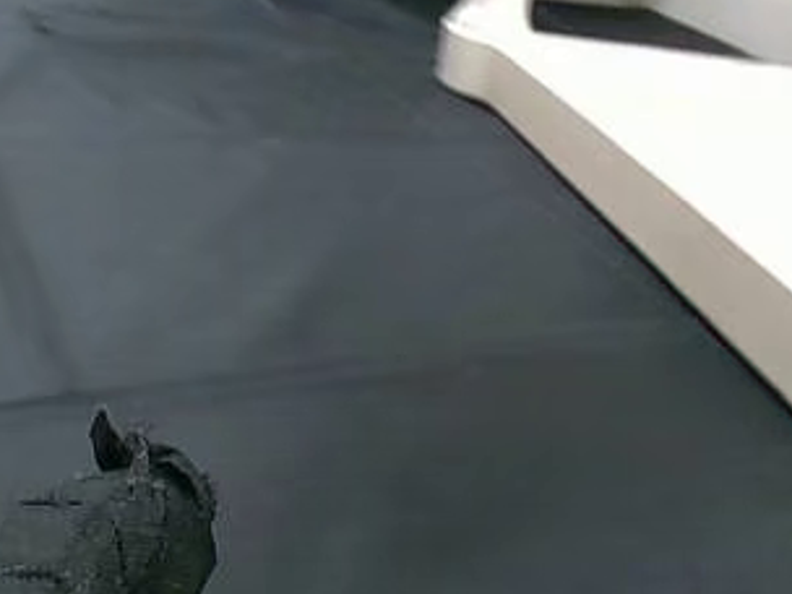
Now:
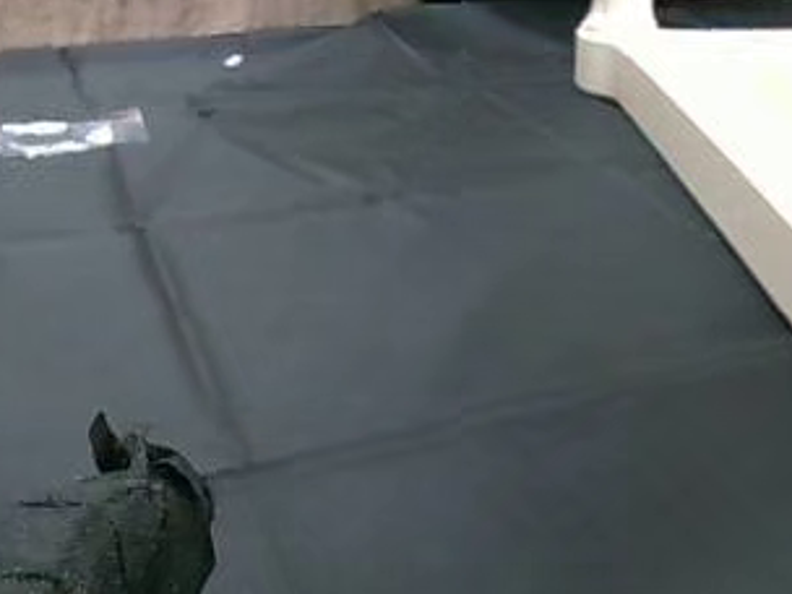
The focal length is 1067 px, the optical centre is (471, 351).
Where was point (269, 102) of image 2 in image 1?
[116, 32]
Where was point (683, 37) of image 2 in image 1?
[555, 38]
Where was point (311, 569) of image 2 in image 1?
hidden
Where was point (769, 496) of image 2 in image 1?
[608, 473]
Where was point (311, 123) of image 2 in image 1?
[160, 59]
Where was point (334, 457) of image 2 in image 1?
[169, 394]
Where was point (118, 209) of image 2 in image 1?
out of view
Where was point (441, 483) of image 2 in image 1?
[282, 430]
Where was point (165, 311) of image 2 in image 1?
out of view
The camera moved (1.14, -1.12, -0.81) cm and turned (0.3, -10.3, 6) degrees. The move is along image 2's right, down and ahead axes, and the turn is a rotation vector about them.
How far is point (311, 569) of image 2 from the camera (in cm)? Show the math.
Same point in image 1: hidden, so can't triangulate
Depth ≈ 25.4 cm
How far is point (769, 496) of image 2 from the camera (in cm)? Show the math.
Same point in image 1: (608, 473)
Lens distortion: small
With the camera's turn undone = (608, 473) rotated by (-0.3, 10.3, -6) degrees = (823, 458)
Shift in x = 823 − 769 = 54 px
Pixels from centre = 823 − 471 = 352 px
Depth = (focal length × move right − pixels from centre × move ahead) ÷ shift = (1067 × 1.14 − 352 × (-0.81)) ÷ 54 = (1216.38 − (-285.12)) ÷ 54 = 1501.5 ÷ 54 = 27.8 cm
